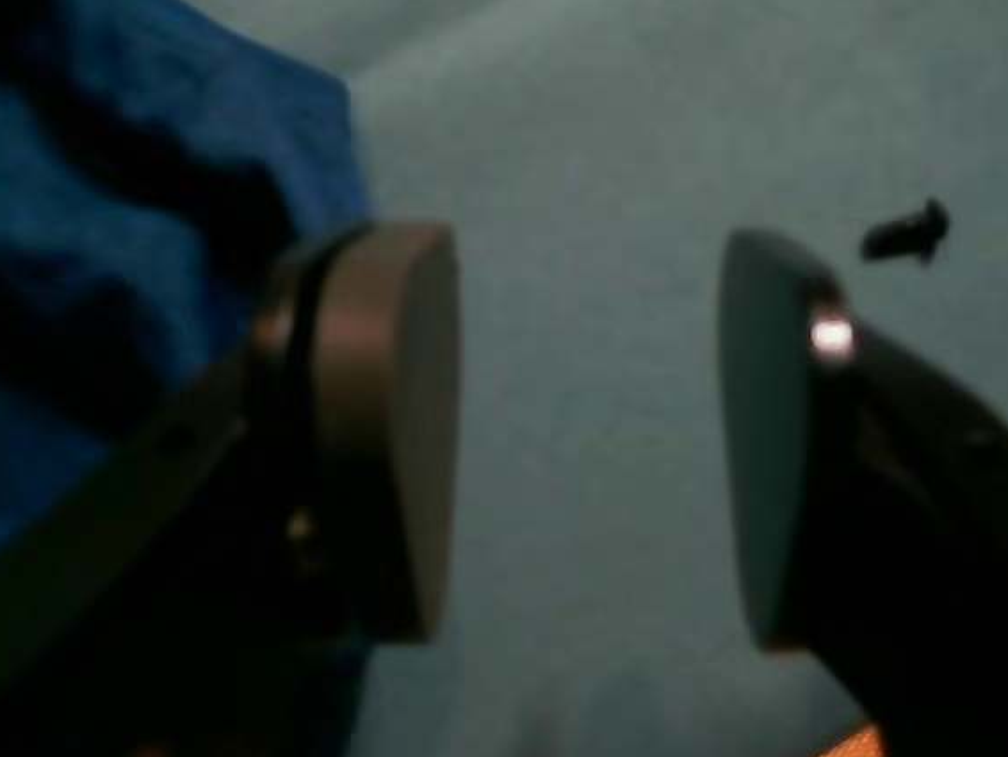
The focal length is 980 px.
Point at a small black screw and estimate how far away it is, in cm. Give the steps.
Position in the image: (914, 230)
Edge pixels: (868, 261), (948, 221)
Size in pixels = √((948 − 868)² + (261 − 221)²) = 89 px
True size ≈ 1.9 cm
Distance from the camera = focal length × true size / size in pixels = 980 × 1.9 / 89 = 20.9 cm
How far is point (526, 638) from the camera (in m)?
0.18
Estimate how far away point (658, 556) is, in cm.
19.0
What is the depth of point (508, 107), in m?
0.20
